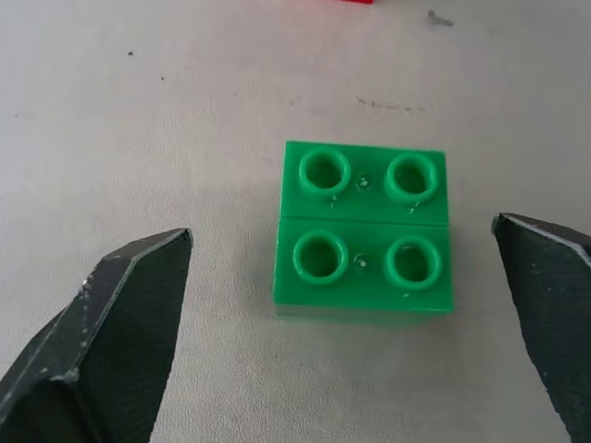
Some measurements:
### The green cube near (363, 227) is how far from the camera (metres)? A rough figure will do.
0.09 m

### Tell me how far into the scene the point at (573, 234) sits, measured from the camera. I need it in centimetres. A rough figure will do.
8 cm

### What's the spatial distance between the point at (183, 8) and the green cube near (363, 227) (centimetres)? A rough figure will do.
10 cm

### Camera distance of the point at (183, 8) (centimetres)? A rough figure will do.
14 cm

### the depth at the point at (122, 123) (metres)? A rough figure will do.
0.13 m

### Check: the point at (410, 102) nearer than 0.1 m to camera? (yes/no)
no

